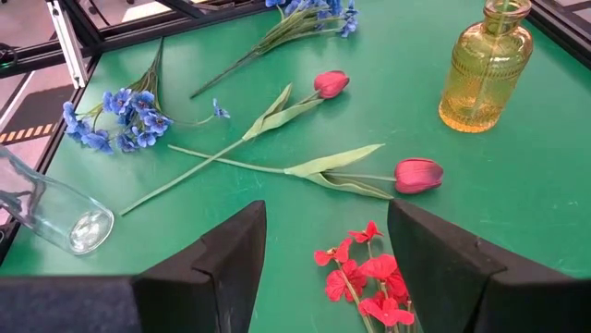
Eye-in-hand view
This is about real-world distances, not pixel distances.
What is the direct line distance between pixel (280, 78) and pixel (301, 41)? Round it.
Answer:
4 inches
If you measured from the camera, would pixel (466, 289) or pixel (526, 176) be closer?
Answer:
Pixel (466, 289)
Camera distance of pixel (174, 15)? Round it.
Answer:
24 inches
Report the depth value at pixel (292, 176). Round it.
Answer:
13 inches
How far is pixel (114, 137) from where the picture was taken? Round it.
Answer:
17 inches
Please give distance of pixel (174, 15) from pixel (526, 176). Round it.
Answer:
25 inches
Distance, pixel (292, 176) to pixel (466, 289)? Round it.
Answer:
11 inches
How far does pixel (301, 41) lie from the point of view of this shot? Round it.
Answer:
19 inches
